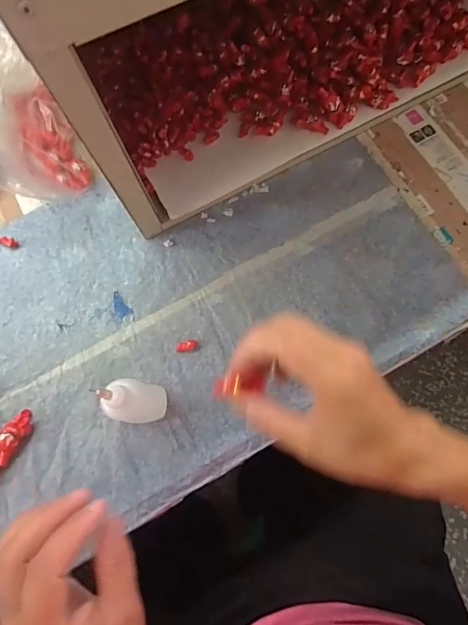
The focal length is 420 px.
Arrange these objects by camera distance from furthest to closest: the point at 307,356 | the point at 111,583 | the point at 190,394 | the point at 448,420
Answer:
the point at 448,420
the point at 190,394
the point at 111,583
the point at 307,356

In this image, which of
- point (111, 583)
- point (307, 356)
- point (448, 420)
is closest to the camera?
point (307, 356)

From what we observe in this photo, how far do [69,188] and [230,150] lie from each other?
0.165 metres

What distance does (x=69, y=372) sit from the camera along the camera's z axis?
1.246ft

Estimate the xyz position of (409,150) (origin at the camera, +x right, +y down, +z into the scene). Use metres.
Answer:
(0.183, -0.169, 0.412)

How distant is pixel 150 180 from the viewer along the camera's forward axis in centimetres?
40.2

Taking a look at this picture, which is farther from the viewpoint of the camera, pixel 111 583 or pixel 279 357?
pixel 111 583

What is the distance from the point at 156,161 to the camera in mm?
406

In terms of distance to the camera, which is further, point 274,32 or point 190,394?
point 274,32

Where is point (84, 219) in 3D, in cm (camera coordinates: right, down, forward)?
(-14.7, -9.2, 41.5)

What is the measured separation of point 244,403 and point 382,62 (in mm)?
382

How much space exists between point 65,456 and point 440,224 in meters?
0.396

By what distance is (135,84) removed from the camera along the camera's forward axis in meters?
0.414

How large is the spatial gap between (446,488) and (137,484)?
0.231 metres

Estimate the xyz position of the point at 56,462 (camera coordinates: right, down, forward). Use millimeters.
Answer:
(-144, 121, 362)

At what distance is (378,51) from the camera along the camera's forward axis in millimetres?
415

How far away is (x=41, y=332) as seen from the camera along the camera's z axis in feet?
1.278

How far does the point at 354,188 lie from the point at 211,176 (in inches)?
5.67

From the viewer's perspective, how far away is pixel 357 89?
1.272ft

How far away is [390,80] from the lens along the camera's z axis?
16.12 inches

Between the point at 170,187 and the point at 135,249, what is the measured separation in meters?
0.070

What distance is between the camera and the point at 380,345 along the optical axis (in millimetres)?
366

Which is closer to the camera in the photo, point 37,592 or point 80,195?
point 37,592
